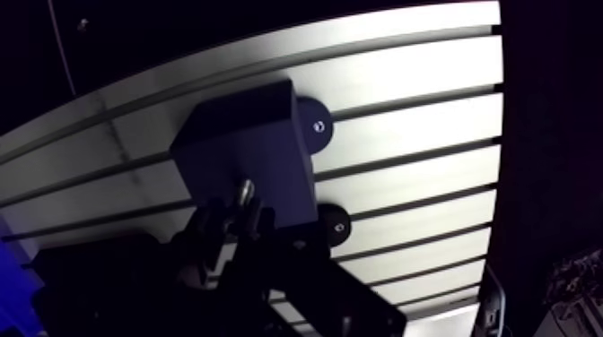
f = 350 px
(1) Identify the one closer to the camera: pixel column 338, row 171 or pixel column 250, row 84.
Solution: pixel column 250, row 84
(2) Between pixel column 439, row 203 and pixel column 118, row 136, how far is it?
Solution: ~29.5cm
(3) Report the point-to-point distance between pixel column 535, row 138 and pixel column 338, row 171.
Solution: ~149.1cm
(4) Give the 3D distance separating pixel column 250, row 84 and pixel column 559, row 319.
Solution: ~244.0cm
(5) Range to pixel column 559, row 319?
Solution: ~162.5cm
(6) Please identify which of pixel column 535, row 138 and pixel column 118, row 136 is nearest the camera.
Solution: pixel column 118, row 136
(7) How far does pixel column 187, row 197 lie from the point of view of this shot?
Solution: ~29.5cm
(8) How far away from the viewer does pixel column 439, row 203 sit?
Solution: ~30.6cm
